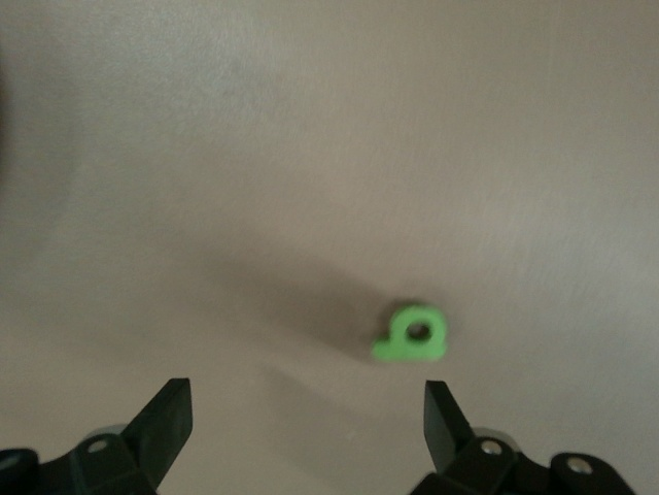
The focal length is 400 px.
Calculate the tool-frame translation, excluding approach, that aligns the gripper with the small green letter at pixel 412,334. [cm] Right: 4.7 centimetres, up: 2.3 centimetres.
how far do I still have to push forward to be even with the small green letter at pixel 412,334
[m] Around 0.021 metres.
